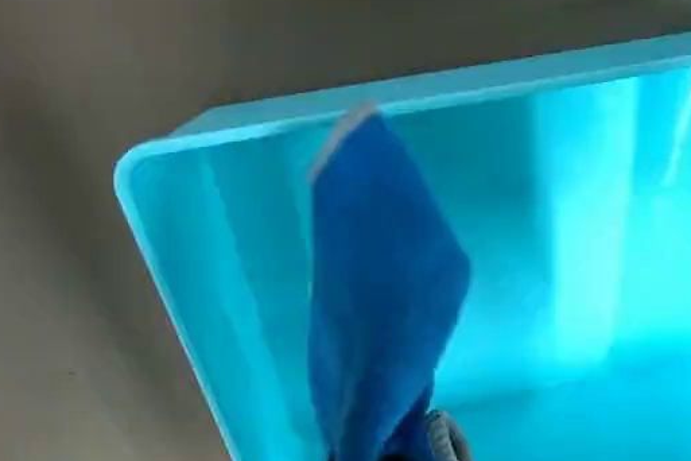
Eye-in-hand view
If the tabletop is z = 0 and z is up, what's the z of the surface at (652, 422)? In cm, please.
5.4 cm.
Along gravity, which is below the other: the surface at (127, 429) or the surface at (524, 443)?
The surface at (127, 429).
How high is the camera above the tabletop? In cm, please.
26.4 cm.
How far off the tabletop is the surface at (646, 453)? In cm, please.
7.4 cm.
